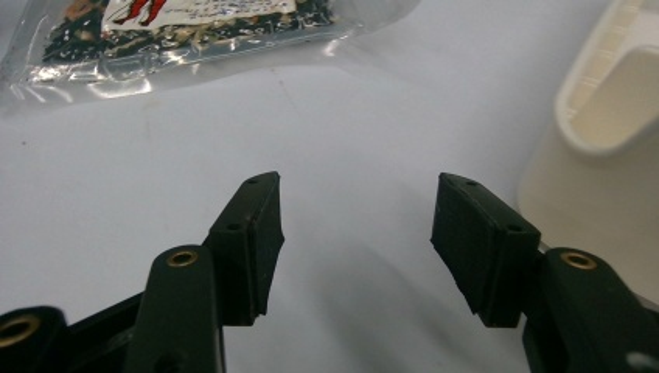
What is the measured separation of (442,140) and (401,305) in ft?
0.27

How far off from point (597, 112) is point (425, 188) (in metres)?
0.06

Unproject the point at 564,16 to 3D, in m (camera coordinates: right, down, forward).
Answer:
(0.151, -0.109, 0.214)

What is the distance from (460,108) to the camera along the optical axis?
0.566 ft

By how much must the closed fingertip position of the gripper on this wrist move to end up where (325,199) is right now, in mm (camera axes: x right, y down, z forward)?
(-10, -1, 34)

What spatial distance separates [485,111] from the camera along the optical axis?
170mm

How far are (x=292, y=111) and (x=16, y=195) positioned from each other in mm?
134

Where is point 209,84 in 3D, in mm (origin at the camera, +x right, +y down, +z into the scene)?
(-69, -58, 194)

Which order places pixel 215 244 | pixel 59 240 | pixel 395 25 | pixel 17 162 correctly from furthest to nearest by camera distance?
pixel 395 25, pixel 17 162, pixel 59 240, pixel 215 244

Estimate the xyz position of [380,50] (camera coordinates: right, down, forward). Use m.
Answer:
(0.031, -0.082, 0.203)

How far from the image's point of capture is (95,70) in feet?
0.62

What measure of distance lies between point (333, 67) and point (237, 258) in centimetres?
15.2

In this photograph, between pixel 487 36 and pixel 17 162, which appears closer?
pixel 17 162

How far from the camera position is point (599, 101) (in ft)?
0.34

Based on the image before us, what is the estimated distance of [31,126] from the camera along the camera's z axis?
180 millimetres

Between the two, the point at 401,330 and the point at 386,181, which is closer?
the point at 401,330

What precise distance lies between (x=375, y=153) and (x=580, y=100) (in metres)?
0.08

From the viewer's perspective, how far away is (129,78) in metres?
0.19

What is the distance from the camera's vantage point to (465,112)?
0.560 feet

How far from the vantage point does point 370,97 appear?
0.591 feet

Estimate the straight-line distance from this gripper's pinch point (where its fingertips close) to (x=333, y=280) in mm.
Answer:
33

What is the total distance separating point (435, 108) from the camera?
173 millimetres

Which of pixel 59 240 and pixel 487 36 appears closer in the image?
pixel 59 240

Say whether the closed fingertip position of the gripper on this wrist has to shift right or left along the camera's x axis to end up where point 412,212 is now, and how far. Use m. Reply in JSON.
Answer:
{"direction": "right", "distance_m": 0.026}

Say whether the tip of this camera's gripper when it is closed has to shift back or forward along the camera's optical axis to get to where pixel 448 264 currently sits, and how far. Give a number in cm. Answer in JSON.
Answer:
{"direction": "back", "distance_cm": 2.1}

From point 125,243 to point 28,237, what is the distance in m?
0.04

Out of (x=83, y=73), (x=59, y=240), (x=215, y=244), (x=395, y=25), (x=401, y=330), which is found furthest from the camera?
(x=395, y=25)
